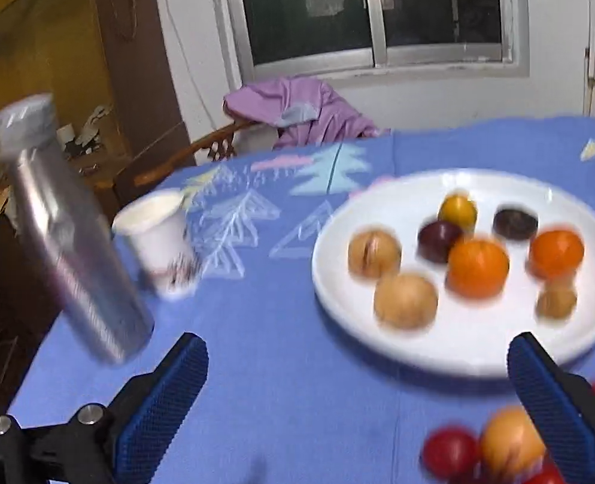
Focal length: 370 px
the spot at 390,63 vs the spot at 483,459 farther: the spot at 390,63
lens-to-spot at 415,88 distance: 49 in
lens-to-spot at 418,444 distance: 7 in
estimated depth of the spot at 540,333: 8 in
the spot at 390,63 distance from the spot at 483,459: 57 in
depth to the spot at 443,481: 6 in
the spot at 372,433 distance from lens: 8 in
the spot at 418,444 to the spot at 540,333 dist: 5 in
